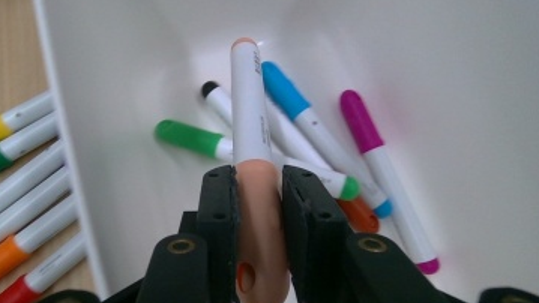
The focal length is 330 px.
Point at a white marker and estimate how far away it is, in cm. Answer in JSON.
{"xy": [26, 209], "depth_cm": 20.0}
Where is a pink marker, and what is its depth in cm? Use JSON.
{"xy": [370, 141], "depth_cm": 22.0}
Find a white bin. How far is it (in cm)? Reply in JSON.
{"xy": [440, 53], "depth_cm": 17.4}
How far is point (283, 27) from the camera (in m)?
0.242
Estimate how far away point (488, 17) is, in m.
0.146
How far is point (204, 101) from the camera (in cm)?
23.6
